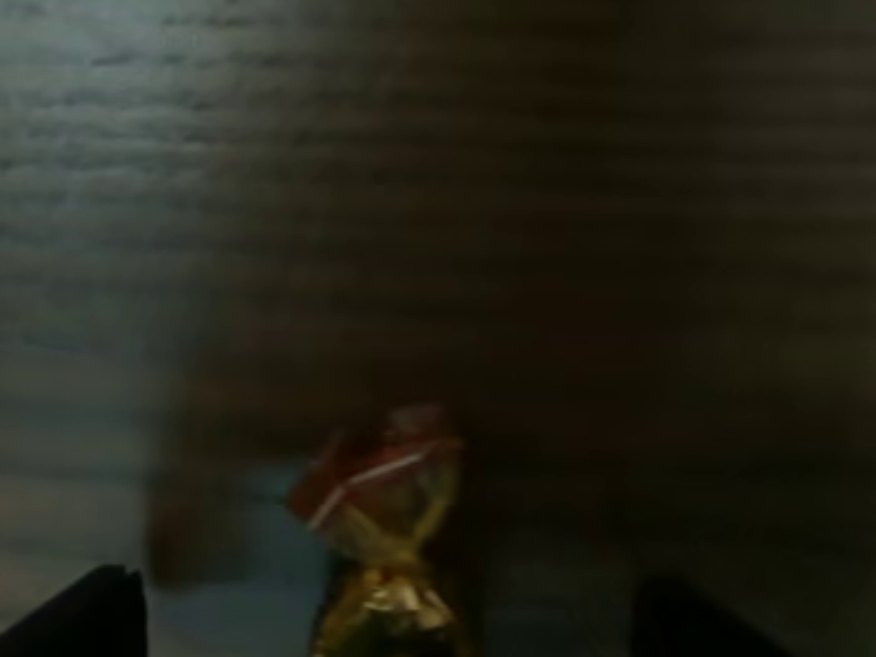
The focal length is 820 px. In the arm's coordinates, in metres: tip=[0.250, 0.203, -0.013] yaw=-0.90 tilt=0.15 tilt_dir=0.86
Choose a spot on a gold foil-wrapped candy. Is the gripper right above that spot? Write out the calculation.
Gold foil-wrapped candy: pixel (385, 613)
Going straight down, the gripper lands at: (402, 573)
Offset right in the picture ≈ -0.002 m
Offset up in the picture ≈ 0.000 m
Picture right, in the arm's axes = (cos(yaw), sin(yaw)) = (cos(-0.90), sin(-0.90)) = (0.622, -0.783)
Picture up, in the arm's axes = (-sin(yaw), cos(yaw)) = (0.783, 0.622)
Move = offset right × picture right + offset up × picture up = -0.002 × (0.622, -0.783) + 0.000 × (0.783, 0.622) = (-0.001, 0.002) m
New position = tip + move = (0.250, 0.203) + (-0.001, 0.002) = (0.249, 0.205) m
Length of the move = √((-0.001)² + 0.002²) = 0.002 m
Lined up (within 0.02 m)? 0.002 < 0.02, so yes
